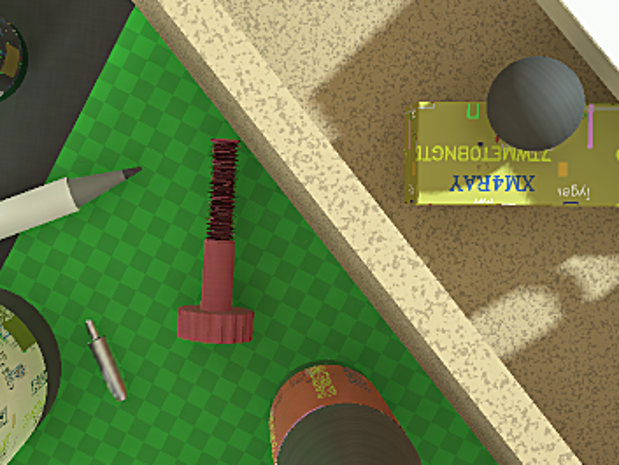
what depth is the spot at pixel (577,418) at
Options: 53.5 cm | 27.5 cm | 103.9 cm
53.5 cm
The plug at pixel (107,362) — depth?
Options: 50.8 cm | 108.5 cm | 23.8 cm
50.8 cm
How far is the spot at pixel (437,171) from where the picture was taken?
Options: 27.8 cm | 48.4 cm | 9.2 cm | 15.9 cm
48.4 cm
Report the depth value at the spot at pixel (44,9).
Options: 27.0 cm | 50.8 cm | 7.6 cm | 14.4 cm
50.8 cm
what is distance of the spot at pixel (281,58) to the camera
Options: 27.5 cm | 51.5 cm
51.5 cm
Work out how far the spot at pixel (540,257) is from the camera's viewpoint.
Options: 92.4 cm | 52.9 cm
52.9 cm
